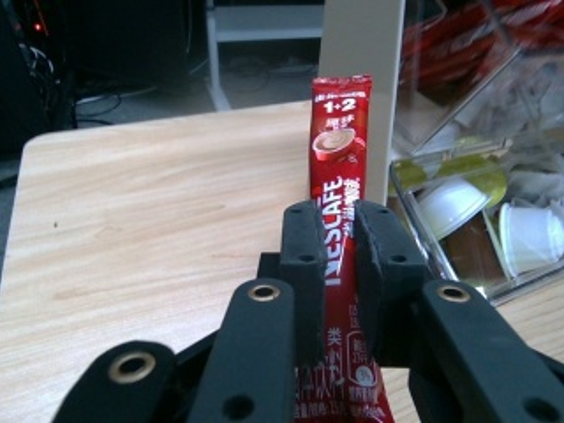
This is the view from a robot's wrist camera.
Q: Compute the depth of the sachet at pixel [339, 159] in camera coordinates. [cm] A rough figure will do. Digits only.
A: 11
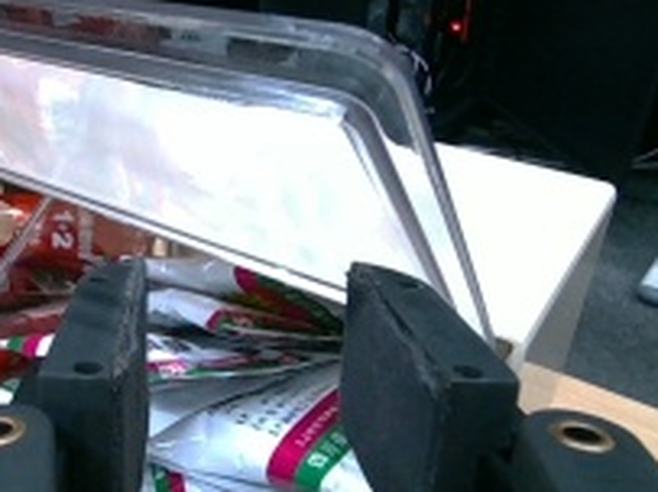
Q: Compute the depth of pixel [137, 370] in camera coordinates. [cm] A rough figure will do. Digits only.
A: 8
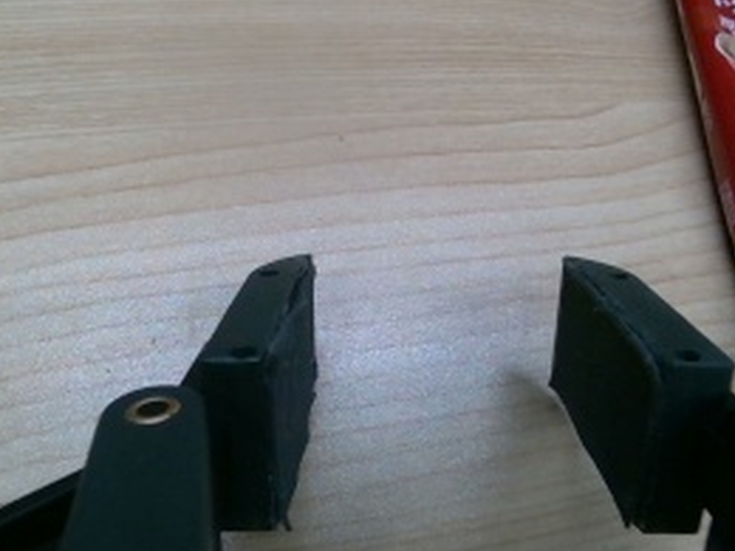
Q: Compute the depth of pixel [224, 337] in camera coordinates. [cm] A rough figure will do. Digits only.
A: 7
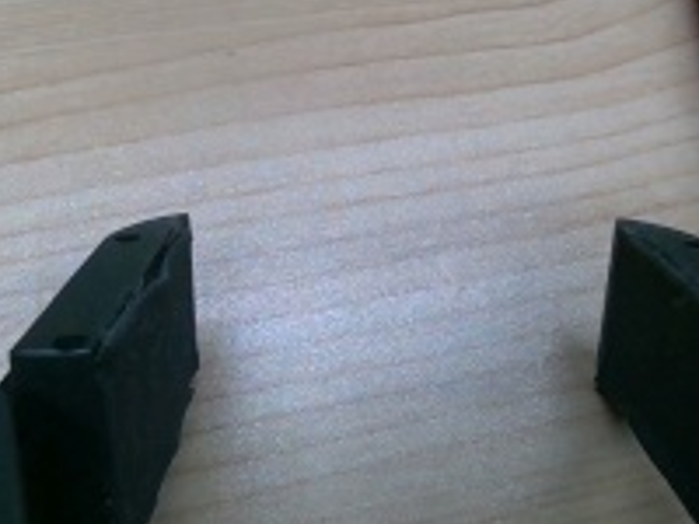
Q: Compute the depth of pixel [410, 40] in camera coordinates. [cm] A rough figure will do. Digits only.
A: 14
